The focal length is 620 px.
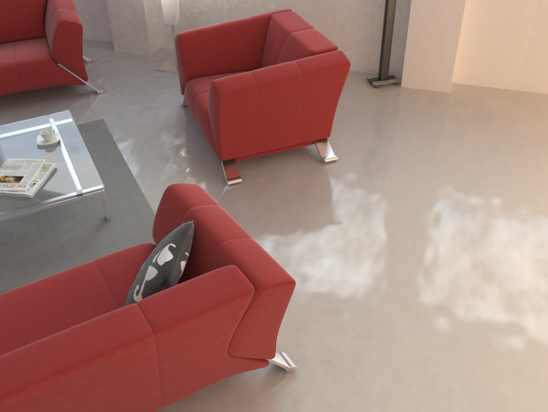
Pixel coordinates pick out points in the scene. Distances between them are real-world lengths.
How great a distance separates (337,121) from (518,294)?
2.04m

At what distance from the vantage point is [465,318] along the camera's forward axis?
3.18 metres

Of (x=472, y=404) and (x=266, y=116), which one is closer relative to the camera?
(x=472, y=404)

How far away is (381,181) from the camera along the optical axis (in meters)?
4.16

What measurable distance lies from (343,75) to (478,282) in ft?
5.17

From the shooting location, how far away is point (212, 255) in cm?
259

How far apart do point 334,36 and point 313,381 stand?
344 centimetres

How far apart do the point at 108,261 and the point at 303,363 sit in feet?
3.47

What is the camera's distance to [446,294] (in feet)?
10.9

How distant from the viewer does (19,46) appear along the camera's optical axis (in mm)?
5192

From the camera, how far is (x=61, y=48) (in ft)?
16.1

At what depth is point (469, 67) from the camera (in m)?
5.20

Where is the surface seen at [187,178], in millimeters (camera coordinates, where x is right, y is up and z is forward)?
(-596, 191, 4220)

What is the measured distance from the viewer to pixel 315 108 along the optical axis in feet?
13.7

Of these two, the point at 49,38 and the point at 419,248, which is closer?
the point at 419,248

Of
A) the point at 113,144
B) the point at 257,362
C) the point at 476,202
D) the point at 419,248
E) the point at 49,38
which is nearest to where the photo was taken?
the point at 257,362

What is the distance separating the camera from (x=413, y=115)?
4.88 m

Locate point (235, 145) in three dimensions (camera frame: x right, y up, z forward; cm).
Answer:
(-26, 40, 411)

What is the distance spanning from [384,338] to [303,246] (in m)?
0.79

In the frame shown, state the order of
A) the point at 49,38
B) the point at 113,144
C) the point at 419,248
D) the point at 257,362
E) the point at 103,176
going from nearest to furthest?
1. the point at 257,362
2. the point at 419,248
3. the point at 103,176
4. the point at 113,144
5. the point at 49,38

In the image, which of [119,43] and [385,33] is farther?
[119,43]

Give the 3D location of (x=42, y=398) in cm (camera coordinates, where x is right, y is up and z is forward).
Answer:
(-78, -64, 203)

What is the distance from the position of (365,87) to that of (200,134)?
5.01 ft
